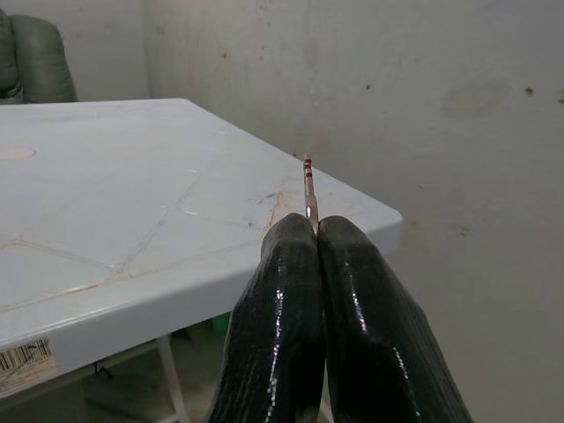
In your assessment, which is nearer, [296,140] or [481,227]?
[481,227]

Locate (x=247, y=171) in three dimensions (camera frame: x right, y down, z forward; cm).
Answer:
(-4.8, -5.3, 50.4)

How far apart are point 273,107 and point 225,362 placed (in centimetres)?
82.3

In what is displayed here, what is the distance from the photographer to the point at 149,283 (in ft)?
0.894

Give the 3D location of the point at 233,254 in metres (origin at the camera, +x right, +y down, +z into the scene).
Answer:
(-0.042, 0.039, 0.315)

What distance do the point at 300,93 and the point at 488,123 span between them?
41.8 cm

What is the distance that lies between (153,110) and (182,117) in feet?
0.310

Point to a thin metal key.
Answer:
[308,185]

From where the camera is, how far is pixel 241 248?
0.326m

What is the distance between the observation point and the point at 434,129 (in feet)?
1.629

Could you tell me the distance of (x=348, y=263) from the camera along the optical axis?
69 millimetres

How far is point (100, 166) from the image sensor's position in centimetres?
48.8

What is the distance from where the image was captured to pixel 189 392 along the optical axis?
87.9cm

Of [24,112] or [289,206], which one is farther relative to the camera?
[24,112]

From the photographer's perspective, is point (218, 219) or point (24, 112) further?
point (24, 112)

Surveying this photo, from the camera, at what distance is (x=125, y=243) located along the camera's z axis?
1.052ft

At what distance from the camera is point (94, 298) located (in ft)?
0.837

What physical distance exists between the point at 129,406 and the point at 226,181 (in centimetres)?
67.7
